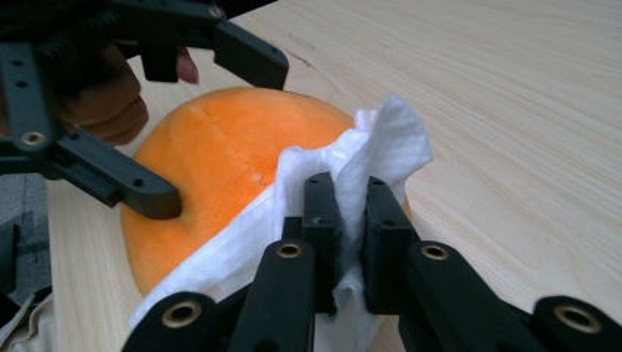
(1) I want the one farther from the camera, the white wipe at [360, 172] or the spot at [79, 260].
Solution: the spot at [79, 260]
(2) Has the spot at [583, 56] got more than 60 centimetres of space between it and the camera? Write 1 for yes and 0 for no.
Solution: 0
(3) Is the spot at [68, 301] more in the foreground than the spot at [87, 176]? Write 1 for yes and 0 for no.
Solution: 0
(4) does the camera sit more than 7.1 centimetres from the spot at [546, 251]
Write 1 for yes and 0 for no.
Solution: 1
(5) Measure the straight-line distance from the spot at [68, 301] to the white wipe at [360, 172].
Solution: My estimate is 20.4 centimetres.
